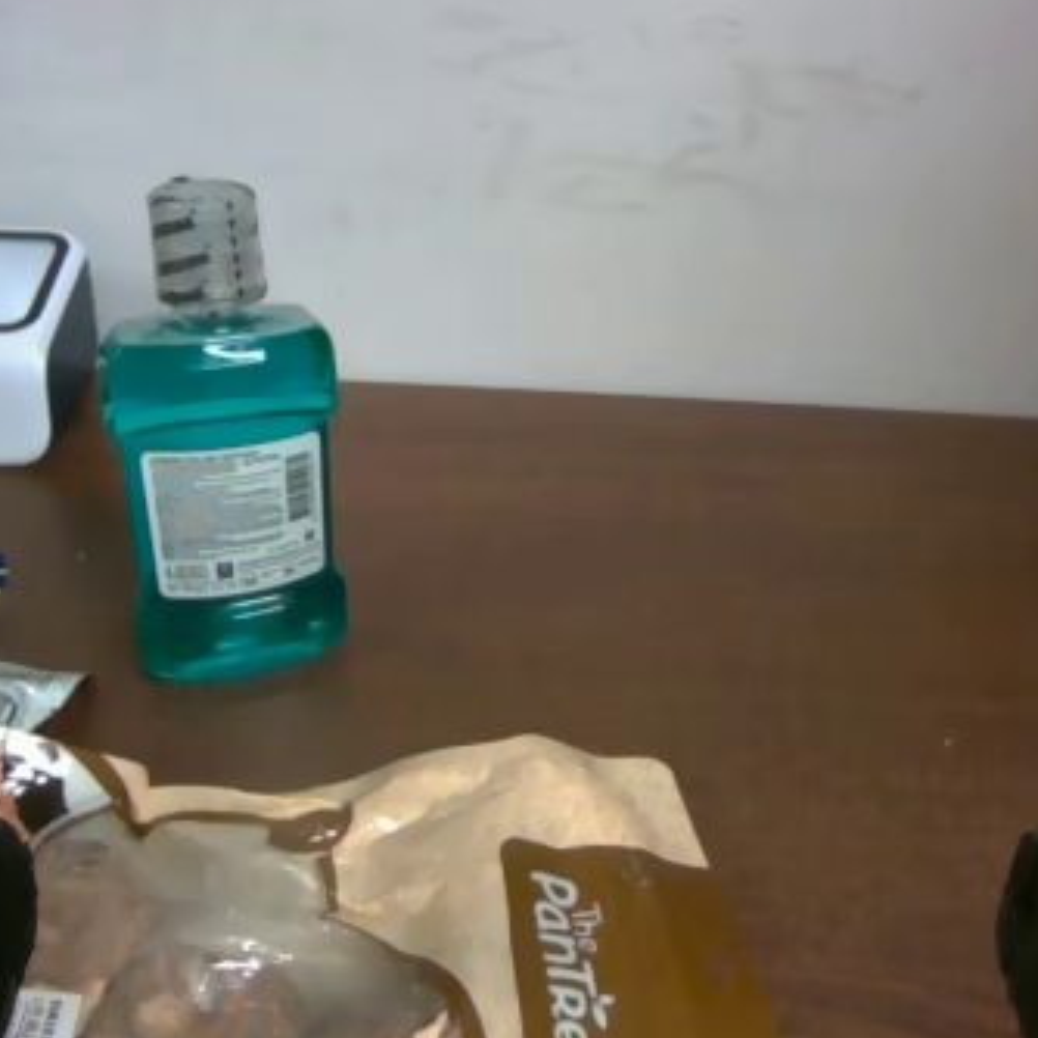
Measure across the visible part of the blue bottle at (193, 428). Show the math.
Real span ≈ 6.8 cm
Opposite edges: (112, 432), (326, 423)
Span in pixels = √((326 - 112)² + (432 - 423)²) = 214 px
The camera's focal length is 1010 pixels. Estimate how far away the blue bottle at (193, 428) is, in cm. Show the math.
Depth = focal length × real span / span in pixels = 1010 × 6.8 / 214 = 32.1 cm
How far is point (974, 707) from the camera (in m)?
0.388
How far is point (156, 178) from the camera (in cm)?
57.3
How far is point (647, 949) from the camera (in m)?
0.250
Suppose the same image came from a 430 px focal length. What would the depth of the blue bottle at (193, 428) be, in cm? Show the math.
Depth = focal length × real span / span in pixels = 430 × 6.8 / 214 = 13.7 cm
